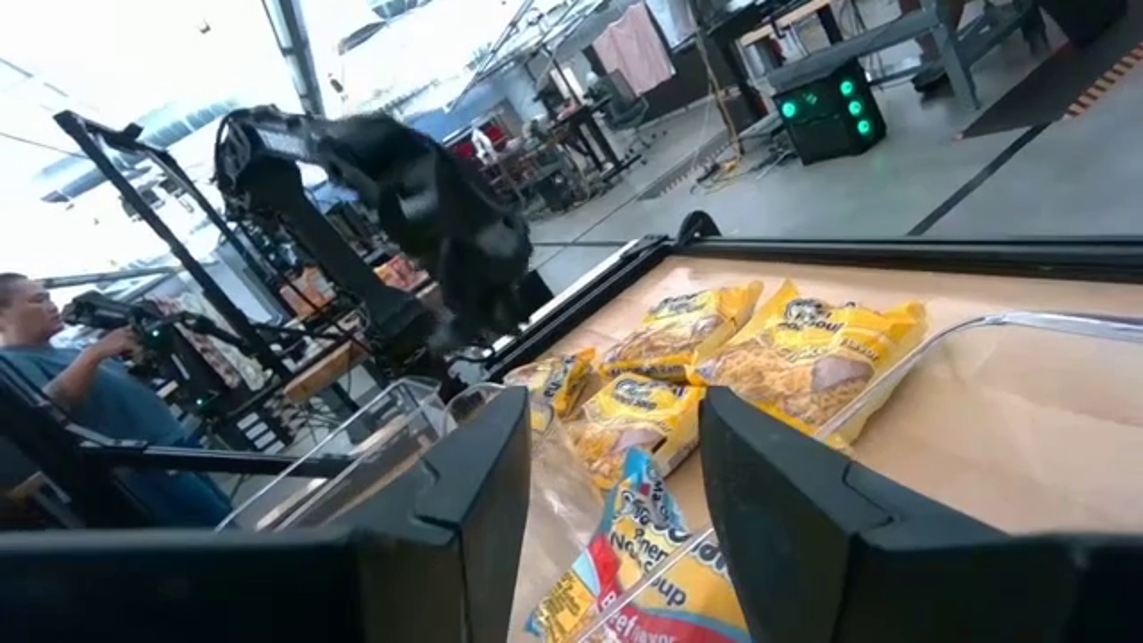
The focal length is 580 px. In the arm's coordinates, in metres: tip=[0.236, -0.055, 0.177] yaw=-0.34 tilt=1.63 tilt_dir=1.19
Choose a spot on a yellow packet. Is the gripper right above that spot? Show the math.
Yellow packet: pixel (692, 322)
Going straight down, the gripper lands: below the picture
Offset right in the picture ~ 0.025 m
Offset up in the picture ~ 0.394 m
Picture right, in the arm's axes = (cos(yaw), sin(yaw)) = (cos(-0.34), sin(-0.34)) = (0.943, -0.333)
Picture up, in the arm's axes = (-sin(yaw), cos(yaw)) = (0.333, 0.943)
Move = offset right * picture right + offset up * picture up = 0.025 * (0.943, -0.333) + 0.394 * (0.333, 0.943) = (0.155, 0.363) m
Target = tip + move = (0.236, -0.055) + (0.155, 0.363) = (0.391, 0.308) m
Distance to move = sqrt(0.155**2 + 0.363**2) = 0.395 m
Lined up (within 0.02 m)? 0.395 >= 0.02, so no
